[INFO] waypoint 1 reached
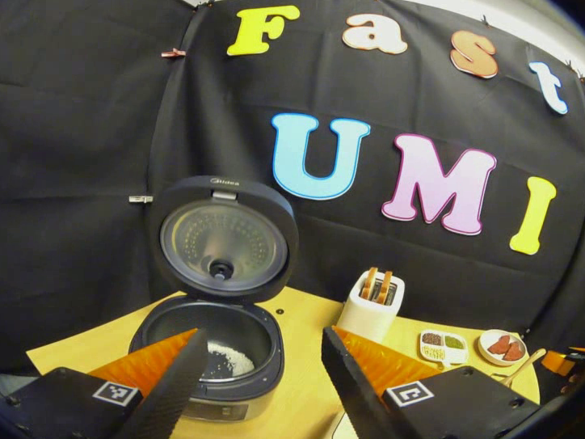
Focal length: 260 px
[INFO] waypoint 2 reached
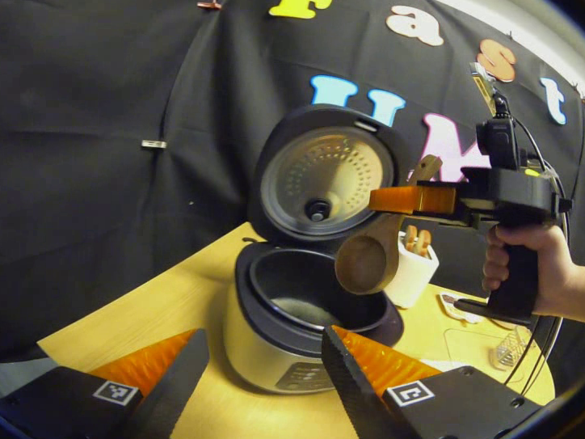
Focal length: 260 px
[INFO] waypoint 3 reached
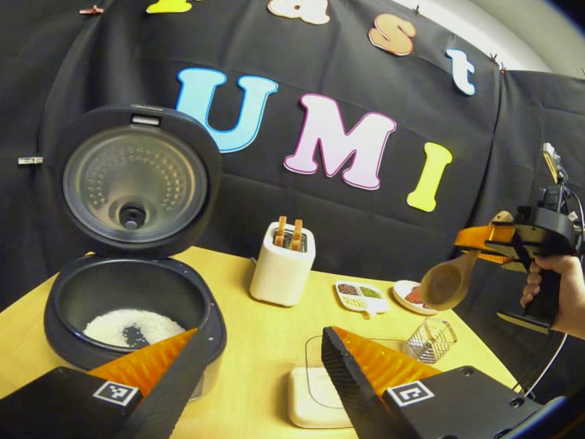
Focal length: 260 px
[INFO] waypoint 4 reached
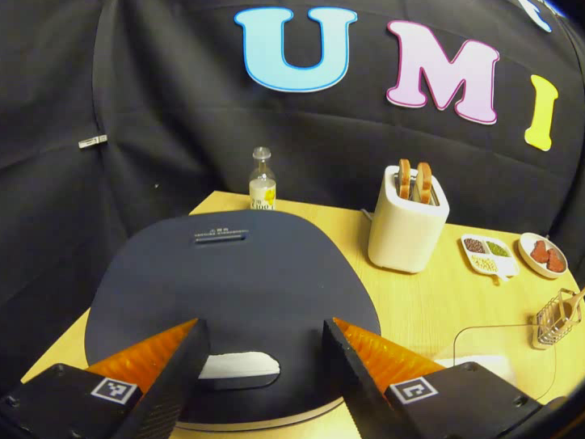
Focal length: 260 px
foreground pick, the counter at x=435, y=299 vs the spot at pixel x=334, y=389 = spot at pixel x=334, y=389
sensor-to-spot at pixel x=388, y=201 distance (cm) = 43.5
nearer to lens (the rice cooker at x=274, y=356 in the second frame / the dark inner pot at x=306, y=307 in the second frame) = rice cooker
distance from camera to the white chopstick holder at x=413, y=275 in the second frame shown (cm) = 58.0
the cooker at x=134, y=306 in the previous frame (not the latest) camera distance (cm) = 35.5
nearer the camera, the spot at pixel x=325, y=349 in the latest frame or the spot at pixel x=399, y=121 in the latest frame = spot at pixel x=325, y=349 in the latest frame
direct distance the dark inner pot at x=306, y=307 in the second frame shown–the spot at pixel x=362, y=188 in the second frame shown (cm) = 25.5
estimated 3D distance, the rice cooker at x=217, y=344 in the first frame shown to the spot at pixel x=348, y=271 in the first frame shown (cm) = 50.6
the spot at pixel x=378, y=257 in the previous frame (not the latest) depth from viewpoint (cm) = 93.9
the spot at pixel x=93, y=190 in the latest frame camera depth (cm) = 66.3
